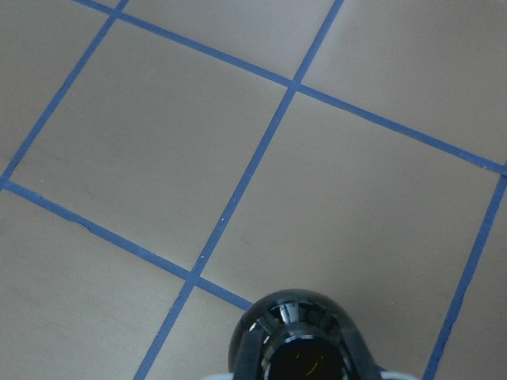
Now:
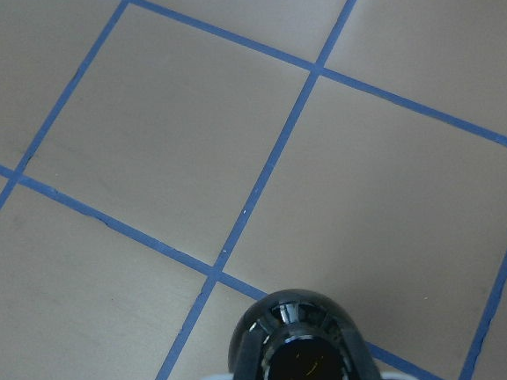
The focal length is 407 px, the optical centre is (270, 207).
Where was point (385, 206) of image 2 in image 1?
[356, 216]
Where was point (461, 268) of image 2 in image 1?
[425, 275]
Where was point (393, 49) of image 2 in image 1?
[366, 69]
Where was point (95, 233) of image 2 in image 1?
[78, 238]
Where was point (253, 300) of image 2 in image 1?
[230, 304]
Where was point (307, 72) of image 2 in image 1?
[285, 88]
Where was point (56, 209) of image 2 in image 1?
[41, 215]
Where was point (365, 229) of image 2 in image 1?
[336, 237]
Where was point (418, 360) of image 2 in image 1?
[384, 362]
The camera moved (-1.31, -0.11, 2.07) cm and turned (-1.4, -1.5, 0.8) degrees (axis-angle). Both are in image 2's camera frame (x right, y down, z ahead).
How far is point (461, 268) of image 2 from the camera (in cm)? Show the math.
Match in image 1: (425, 275)
Lens distortion: small
With the camera's turn undone = (425, 275) rotated by (1.4, 1.5, -0.8) degrees = (438, 263)
Parallax in x = 438 − 461 = -23 px
Pixels from centre = 438 − 270 = 168 px
Depth = (focal length × move right − pixels from centre × move ahead) ÷ parallax = (407 × (-1.31) − 168 × 2.07) ÷ (-23) = (-533.17 − 347.76) ÷ (-23) = -880.93 ÷ (-23) = 38.3 cm
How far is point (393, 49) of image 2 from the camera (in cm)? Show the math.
Match in image 1: (366, 69)
Lens distortion: small
With the camera's turn undone = (366, 69) rotated by (1.4, 1.5, -0.8) degrees = (376, 55)
Parallax in x = 376 − 393 = -17 px
Pixels from centre = 376 − 270 = 106 px
Depth = (focal length × move right − pixels from centre × move ahead) ÷ parallax = (407 × (-1.31) − 106 × 2.07) ÷ (-17) = (-533.17 − 219.42) ÷ (-17) = -752.59 ÷ (-17) = 44.3 cm
